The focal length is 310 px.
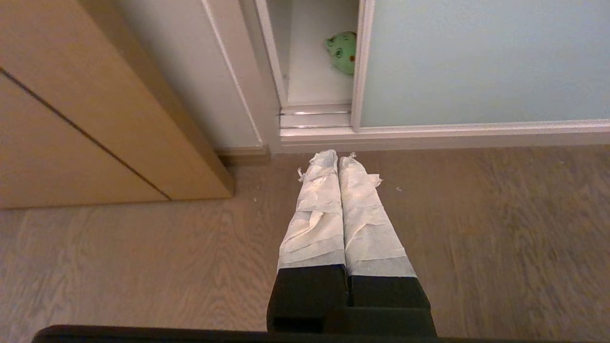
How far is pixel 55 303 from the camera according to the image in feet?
2.413

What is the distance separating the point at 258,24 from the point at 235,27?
0.123 meters

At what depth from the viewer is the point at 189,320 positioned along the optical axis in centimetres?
69.1

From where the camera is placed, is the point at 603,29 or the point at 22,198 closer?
the point at 603,29

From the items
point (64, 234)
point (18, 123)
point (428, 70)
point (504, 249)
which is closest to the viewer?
point (18, 123)

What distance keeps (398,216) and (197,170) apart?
1.567 ft

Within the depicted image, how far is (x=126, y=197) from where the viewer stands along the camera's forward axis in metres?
0.770

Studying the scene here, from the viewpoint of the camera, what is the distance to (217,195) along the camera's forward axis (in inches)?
30.63

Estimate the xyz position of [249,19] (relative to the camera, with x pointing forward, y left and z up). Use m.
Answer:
(0.511, 0.092, 0.262)

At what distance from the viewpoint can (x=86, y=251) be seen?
2.568ft

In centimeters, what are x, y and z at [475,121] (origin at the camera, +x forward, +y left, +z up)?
(76.2, -42.5, 13.7)

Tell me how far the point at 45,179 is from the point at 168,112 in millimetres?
421

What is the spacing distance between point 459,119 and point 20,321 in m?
1.157

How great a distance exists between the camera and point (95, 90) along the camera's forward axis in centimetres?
41.7

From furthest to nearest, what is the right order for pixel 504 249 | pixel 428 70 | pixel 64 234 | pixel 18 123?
pixel 64 234, pixel 504 249, pixel 428 70, pixel 18 123

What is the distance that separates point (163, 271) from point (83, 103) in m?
0.451

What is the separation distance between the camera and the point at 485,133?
0.769 m

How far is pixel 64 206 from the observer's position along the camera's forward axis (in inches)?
32.01

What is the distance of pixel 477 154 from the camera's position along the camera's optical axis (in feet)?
2.653

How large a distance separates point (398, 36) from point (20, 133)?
2.167 feet

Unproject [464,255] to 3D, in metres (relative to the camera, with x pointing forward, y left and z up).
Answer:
(0.703, -0.366, -0.180)

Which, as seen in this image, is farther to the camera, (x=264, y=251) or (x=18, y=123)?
(x=264, y=251)
